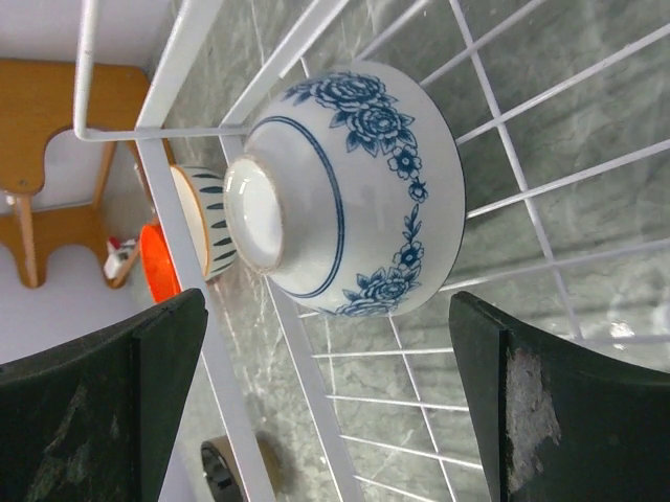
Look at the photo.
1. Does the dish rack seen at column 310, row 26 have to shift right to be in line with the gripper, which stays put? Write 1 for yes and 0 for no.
1
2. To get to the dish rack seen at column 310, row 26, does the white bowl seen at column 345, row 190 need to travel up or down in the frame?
Up
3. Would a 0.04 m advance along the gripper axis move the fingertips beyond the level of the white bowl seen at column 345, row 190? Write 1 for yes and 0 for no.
1
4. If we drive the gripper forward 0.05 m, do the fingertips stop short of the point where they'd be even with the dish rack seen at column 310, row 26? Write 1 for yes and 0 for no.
1
